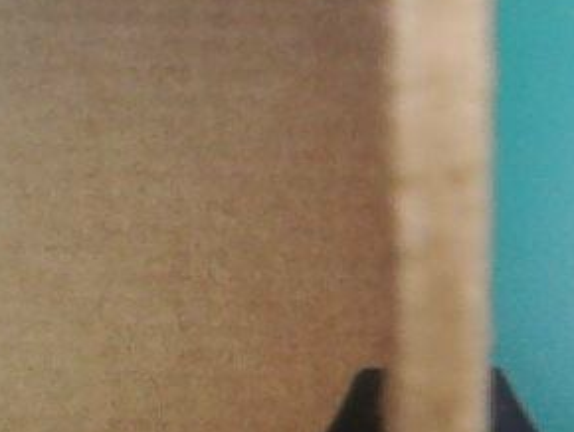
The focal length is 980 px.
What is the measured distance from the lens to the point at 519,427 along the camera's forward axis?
0.10 metres

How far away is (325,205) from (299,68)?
23mm

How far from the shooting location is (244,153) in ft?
0.53

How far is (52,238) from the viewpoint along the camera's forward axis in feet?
0.55

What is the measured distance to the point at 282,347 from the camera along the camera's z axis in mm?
166

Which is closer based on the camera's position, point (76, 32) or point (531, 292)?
point (76, 32)

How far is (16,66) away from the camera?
165 millimetres

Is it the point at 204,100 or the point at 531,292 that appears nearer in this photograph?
the point at 204,100

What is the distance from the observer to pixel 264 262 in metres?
0.16

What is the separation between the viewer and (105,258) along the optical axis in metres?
0.17

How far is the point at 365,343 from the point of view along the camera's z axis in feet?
0.54

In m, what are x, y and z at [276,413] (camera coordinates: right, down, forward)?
(-0.002, 0.033, 0.168)

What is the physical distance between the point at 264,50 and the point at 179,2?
0.050 feet

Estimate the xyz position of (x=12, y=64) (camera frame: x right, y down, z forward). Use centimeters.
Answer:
(-4.3, -2.4, 16.5)

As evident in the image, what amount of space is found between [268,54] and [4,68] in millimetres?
42

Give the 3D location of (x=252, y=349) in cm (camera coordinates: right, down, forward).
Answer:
(-0.6, 2.2, 16.7)

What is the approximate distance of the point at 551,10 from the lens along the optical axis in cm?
44.1

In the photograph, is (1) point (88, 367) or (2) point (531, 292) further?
(2) point (531, 292)

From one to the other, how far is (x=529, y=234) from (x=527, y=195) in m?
0.02

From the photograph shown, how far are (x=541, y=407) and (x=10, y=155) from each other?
10.57 inches
